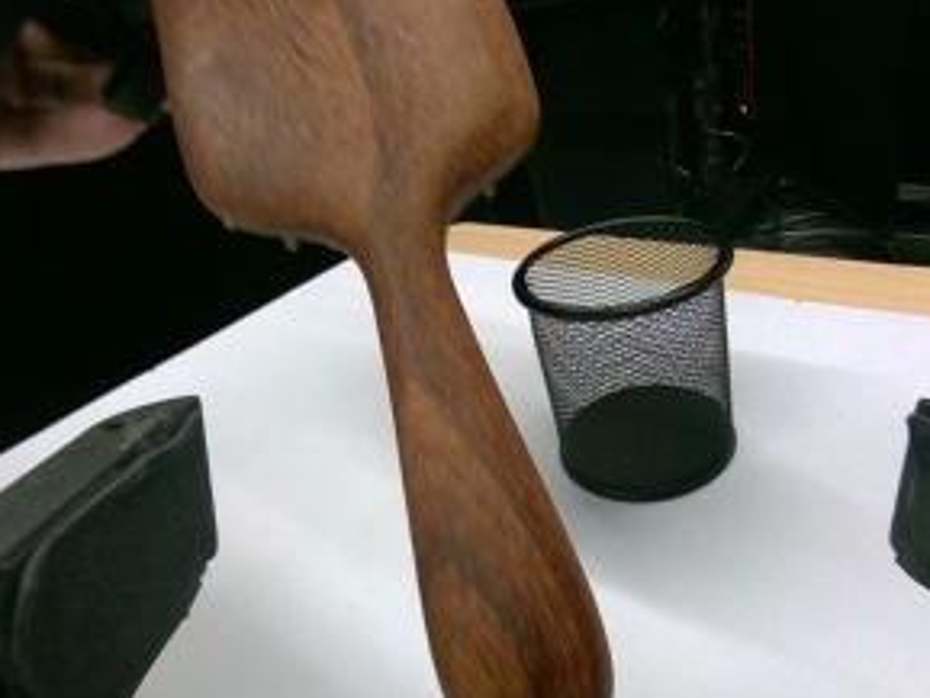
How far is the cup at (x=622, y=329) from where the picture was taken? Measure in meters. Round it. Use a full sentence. Along the camera's viewing axis, the cup at (x=622, y=329) is 0.26 m out.
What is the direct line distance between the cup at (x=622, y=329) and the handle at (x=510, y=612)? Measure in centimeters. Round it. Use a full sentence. The cup at (x=622, y=329) and the handle at (x=510, y=612) are 16 cm apart.
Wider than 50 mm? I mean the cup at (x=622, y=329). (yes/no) yes
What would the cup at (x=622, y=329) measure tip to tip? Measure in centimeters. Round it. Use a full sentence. The maximum extent of the cup at (x=622, y=329) is roughly 13 cm.
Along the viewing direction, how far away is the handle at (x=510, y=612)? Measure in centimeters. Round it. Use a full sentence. Seen from the camera, the handle at (x=510, y=612) lies at a depth of 11 cm.
